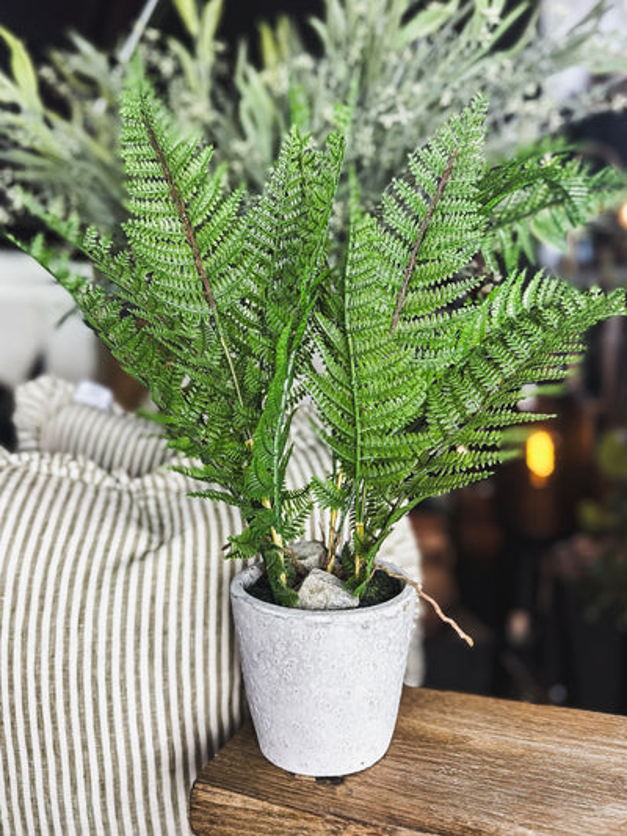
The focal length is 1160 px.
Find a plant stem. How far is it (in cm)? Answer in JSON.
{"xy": [419, 240], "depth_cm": 71.9}
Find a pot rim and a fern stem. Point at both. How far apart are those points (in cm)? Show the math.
Pot rim: at (298, 612), depth ≈ 72.7 cm
Fern stem: at (192, 247), depth ≈ 71.3 cm
Offset in the image plane ≈ 23.6 cm
Depth offset = 72.7 - 71.3 = 1.4 cm
Straight-line distance = sqrt(offset in the image plane^2 + depth offset^2) = sqrt(23.6^2 + 1.4^2) = 23.6 cm
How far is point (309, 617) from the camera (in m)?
0.723
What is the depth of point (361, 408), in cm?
71.0
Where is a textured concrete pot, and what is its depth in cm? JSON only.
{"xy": [322, 678], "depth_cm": 73.1}
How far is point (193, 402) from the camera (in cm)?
73.6
